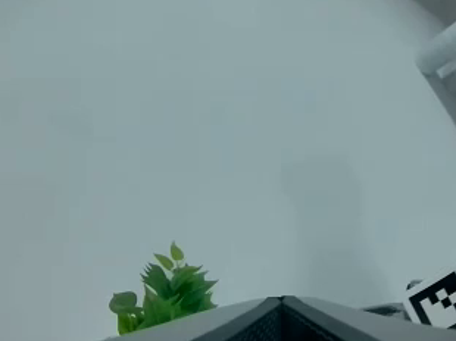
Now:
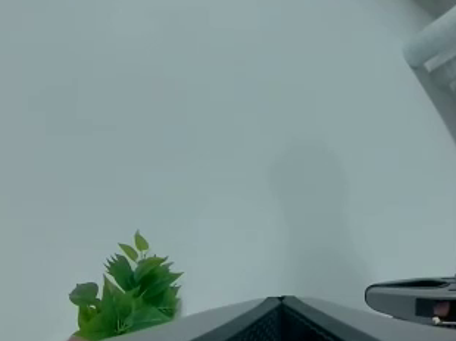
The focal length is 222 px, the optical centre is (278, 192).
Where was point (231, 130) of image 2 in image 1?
[257, 144]
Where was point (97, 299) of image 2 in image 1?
[138, 307]
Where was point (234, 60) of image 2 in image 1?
[257, 76]
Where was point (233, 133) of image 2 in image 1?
[258, 146]
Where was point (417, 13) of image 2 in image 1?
[428, 22]
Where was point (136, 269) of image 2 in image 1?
[172, 278]
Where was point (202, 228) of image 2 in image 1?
[231, 238]
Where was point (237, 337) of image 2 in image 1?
on the gripper
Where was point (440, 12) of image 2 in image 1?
[451, 20]
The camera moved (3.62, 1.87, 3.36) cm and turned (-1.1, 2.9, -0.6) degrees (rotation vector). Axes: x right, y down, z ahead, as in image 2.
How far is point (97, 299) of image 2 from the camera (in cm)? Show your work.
In image 1: (138, 307)
Lens distortion: too large to triangulate
Depth by eye ~ 30.9 cm
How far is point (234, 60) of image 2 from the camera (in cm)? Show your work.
In image 1: (257, 76)
Lens distortion: too large to triangulate
Depth by eye ~ 60.9 cm
